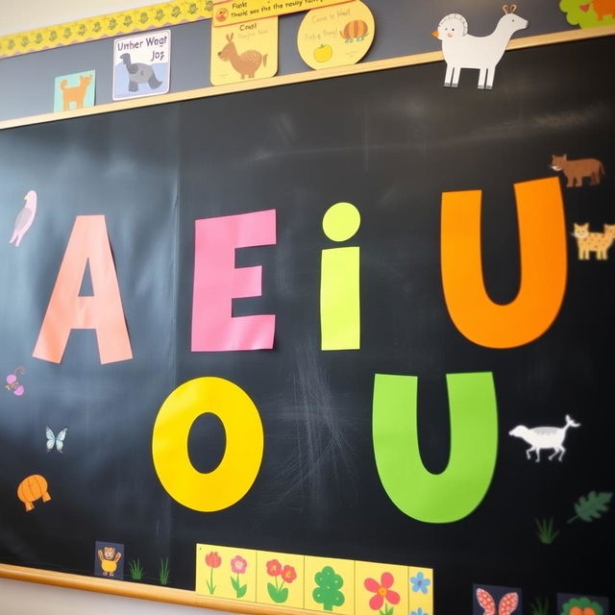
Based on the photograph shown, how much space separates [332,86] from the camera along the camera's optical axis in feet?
5.65

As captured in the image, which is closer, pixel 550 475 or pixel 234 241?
pixel 550 475

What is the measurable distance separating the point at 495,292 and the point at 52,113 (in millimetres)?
1472

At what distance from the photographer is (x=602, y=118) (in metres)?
1.48

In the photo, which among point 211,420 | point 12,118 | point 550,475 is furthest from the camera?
point 12,118

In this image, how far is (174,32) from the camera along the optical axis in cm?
191

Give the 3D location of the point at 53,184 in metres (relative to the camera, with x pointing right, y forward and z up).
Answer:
(-0.80, 2.02, 0.39)

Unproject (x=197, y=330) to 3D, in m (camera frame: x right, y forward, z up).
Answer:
(-0.31, 1.80, -0.06)

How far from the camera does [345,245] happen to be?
5.48 feet

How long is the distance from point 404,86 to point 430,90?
7 cm

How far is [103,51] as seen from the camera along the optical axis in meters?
1.99

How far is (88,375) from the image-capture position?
6.30ft

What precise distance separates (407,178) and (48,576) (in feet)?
5.03

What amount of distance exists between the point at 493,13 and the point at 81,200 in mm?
1284

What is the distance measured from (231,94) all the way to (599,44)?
951 millimetres

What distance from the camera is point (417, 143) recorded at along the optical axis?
1632 millimetres

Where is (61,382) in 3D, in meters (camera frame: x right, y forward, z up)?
(-0.75, 1.95, -0.23)

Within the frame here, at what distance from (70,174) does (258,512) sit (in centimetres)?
118

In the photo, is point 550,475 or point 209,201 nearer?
point 550,475

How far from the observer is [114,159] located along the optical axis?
195 cm

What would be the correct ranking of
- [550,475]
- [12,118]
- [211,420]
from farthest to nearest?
[12,118], [211,420], [550,475]

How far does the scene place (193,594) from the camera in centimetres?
173
